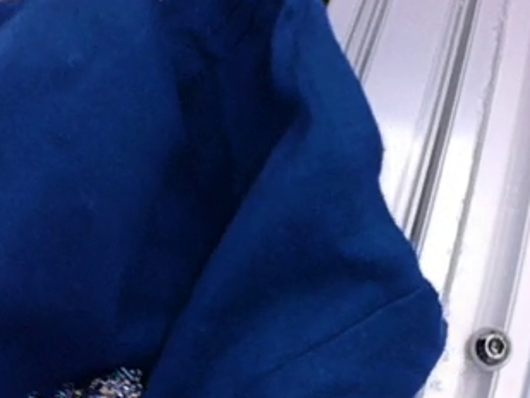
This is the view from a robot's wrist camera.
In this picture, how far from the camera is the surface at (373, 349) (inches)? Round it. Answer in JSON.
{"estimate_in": 4}
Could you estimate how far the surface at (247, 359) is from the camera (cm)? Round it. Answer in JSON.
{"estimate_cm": 11}
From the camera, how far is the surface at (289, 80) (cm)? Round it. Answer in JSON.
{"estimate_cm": 11}
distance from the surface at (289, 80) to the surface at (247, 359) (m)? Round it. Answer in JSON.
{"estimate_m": 0.05}
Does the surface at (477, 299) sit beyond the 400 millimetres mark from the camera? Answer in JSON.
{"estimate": false}
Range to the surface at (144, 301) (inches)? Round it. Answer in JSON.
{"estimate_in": 5}
